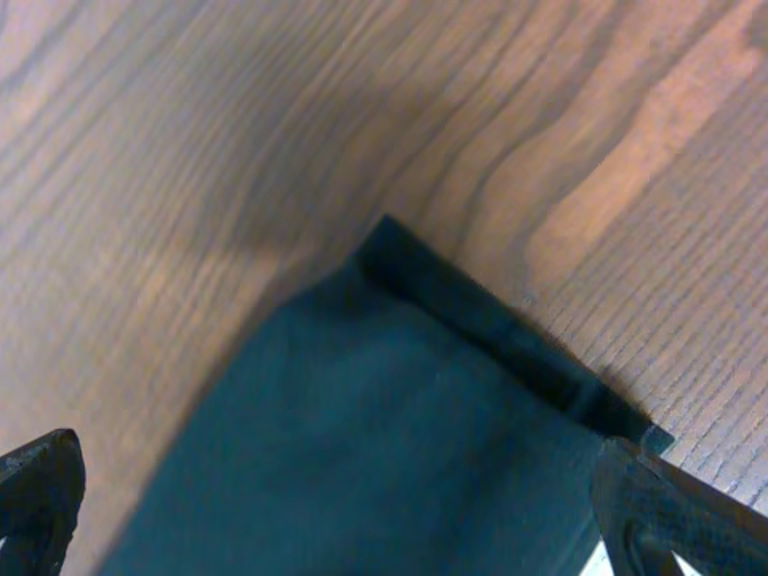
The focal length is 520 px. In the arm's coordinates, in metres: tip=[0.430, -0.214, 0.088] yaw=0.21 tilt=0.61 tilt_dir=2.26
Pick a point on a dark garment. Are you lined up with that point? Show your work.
Dark garment: at (391, 442)
Going straight down, the gripper lands at: (423, 411)
Gap right in the picture ~ -0.012 m
Gap up in the picture ~ -0.012 m
Picture right, in the arm's axes = (cos(yaw), sin(yaw)) = (cos(0.21), sin(0.21)) = (0.978, 0.208)
Picture up, in the arm's axes = (-sin(yaw), cos(yaw)) = (-0.208, 0.978)
Move = gap right * picture right + gap up * picture up = -0.012 * (0.978, 0.208) + (-0.012) * (-0.208, 0.978) = (-0.009, -0.014) m
Goal = tip + move = (0.430, -0.214) + (-0.009, -0.014) = (0.421, -0.228) m
Length of the move = sqrt((-0.009)**2 + (-0.014)**2) = 0.017 m
Lined up (within 0.02 m)? 0.017 < 0.02, so yes
